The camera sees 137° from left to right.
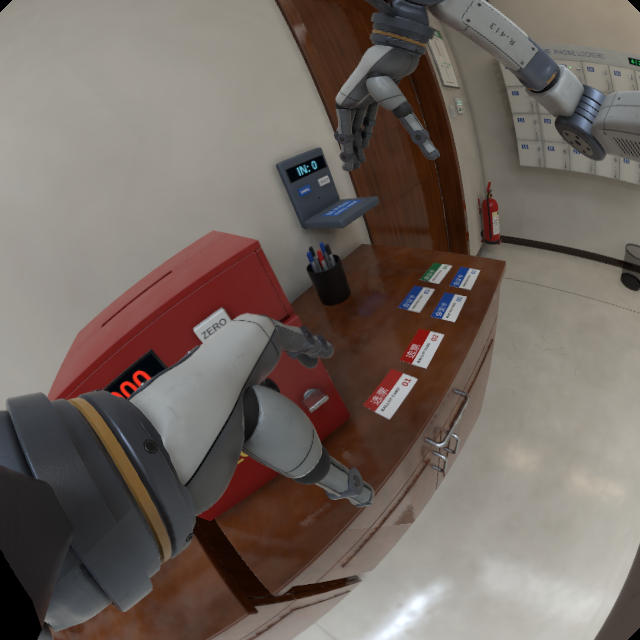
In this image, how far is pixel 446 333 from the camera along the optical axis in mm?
468

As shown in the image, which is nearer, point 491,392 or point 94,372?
point 94,372

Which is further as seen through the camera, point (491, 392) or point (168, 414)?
point (491, 392)

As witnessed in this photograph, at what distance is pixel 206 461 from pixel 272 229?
0.66 m

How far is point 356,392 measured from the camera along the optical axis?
1.460ft

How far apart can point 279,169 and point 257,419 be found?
26.24 inches

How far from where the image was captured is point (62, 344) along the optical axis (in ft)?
1.19

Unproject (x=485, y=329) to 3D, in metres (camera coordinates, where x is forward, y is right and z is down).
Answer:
(0.564, 0.402, 0.023)

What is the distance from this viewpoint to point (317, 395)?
325mm

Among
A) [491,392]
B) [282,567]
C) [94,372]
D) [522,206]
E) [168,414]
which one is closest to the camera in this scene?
[168,414]

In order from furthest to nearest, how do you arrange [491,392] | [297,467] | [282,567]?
[491,392]
[282,567]
[297,467]

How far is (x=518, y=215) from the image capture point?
177.0 cm

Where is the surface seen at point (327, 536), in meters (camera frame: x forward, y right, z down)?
(0.271, 0.010, 0.284)

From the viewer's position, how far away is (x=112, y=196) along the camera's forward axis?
37.6 cm

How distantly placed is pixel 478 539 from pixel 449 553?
127 millimetres

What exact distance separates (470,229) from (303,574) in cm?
212.9

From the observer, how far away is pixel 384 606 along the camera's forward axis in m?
0.58

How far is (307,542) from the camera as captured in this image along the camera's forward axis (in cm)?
27.0

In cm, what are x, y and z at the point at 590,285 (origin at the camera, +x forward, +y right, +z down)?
(126.5, 203.9, -26.0)

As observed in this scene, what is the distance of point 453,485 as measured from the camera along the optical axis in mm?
889

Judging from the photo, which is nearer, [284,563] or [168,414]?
[168,414]

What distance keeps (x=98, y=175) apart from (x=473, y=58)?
2.45 metres

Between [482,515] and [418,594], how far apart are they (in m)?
0.41
